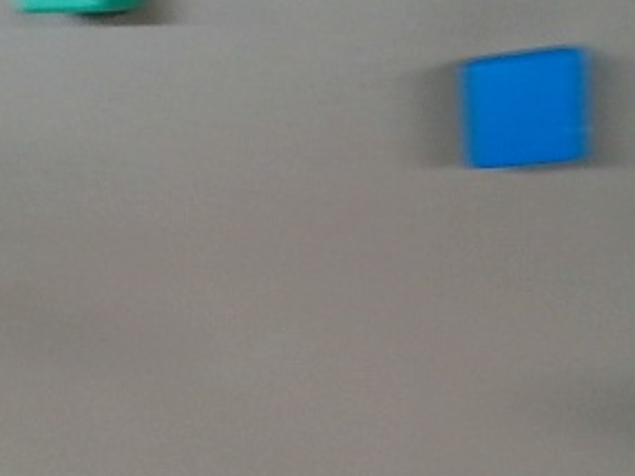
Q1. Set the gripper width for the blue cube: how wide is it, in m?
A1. 0.055 m

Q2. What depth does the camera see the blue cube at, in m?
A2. 0.392 m

